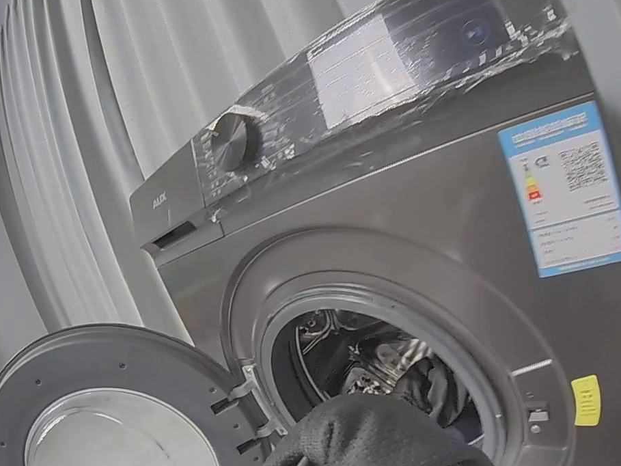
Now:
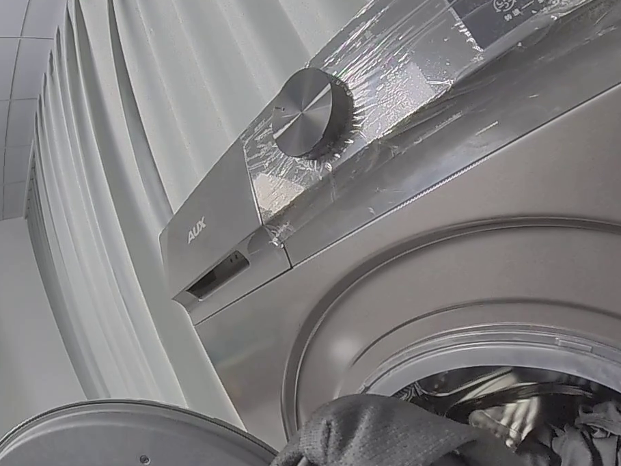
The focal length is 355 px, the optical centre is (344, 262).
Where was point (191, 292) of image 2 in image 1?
[155, 244]
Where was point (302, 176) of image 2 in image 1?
[229, 181]
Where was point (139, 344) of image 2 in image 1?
[101, 276]
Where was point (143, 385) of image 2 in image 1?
[101, 309]
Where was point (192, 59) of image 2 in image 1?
[158, 10]
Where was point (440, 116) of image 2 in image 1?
[309, 160]
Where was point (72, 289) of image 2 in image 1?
[34, 223]
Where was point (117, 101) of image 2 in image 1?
[82, 42]
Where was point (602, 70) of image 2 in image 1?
[401, 147]
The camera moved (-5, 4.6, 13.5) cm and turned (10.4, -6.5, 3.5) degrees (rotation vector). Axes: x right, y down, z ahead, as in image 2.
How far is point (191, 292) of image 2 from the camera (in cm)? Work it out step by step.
Match in image 1: (155, 244)
Lens distortion: too large to triangulate
Depth ≈ 37.8 cm
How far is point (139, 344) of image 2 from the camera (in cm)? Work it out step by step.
Match in image 1: (101, 276)
Lens distortion: too large to triangulate
Depth ≈ 136.7 cm
